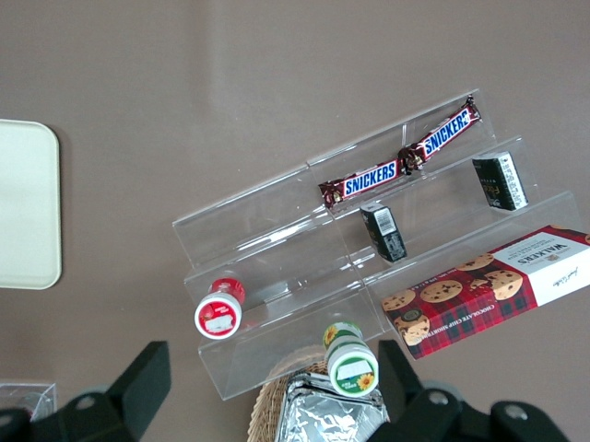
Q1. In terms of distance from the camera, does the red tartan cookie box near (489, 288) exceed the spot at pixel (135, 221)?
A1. No

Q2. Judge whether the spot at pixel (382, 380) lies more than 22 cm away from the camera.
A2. No

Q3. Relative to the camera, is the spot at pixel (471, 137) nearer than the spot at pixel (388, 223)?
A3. No

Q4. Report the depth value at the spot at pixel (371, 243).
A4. 59.0 cm

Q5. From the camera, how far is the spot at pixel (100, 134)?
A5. 55.4 cm

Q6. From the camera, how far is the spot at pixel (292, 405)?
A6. 52.9 cm

